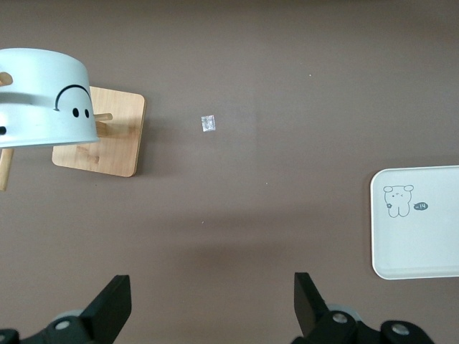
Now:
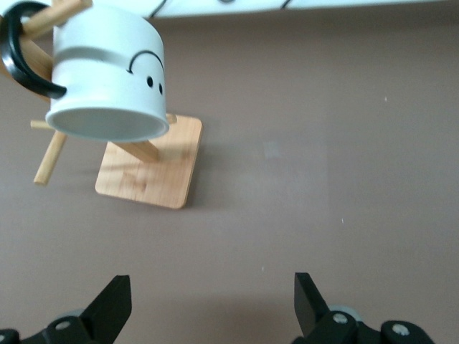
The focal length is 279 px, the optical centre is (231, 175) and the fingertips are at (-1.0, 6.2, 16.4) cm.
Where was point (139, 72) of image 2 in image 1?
[65, 108]
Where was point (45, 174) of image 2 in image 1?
[3, 183]
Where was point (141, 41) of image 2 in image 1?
[62, 79]
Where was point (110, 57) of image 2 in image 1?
[36, 100]
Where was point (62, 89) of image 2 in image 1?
[3, 129]
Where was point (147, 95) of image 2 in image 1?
[75, 125]
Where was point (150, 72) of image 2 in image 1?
[75, 103]
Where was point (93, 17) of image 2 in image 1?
[15, 65]
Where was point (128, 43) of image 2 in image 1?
[50, 85]
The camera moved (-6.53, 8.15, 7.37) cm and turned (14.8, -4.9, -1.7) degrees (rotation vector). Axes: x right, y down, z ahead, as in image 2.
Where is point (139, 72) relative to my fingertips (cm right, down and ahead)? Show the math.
Match in image 1: (65, 108)
Lens distortion: small
With the camera's turn undone = (65, 108) rotated by (-14.8, 4.9, 1.7) degrees = (101, 178)
Shift in y = 178 - 72 = 106 px
Pixels from centre = 178 - 175 = 3 px
Depth = (focal length * move down - pixels from centre * move ahead) / shift = (279 * 8.15 - 3 * 7.37) / 106 = (2273.85 - 22.11) / 106 = 2251.74 / 106 = 21.2 cm
Right of the camera = (x - centre x) * depth / focal length = (139 - 231) * 21.2 / 279 = -7.0 cm
Down from the camera = (y - centre y) * depth / focal length = (72 - 175) * 21.2 / 279 = -7.8 cm
From the fingertips = (right, down, depth) - fingertips = (-7.0, -7.8, 21.2) - (-1.0, 6.2, 16.4) = (-6.0, -14.0, 4.8) cm
Would the fingertips close on that exact spot? no
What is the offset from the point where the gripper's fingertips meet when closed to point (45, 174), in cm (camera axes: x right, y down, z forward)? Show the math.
Match in image 1: (3, 183)
Lens distortion: small
With the camera's turn undone = (3, 183) rotated by (-14.8, 4.9, 1.7) degrees = (32, 248)
Shift in y = 248 - 174 = 74 px
Pixels from centre = 248 - 175 = 73 px
Depth = (focal length * move down - pixels from centre * move ahead) / shift = (279 * 8.15 - 73 * 7.37) / 74 = (2273.85 - 538.01) / 74 = 1735.84 / 74 = 23.5 cm
Right of the camera: about -15.9 cm
Down from the camera: about 0.0 cm
From the fingertips = (right, down, depth) - fingertips = (-15.9, 0.0, 23.5) - (-1.0, 6.2, 16.4) = (-14.9, -6.2, 7.1) cm
Would the fingertips close on that exact spot? no
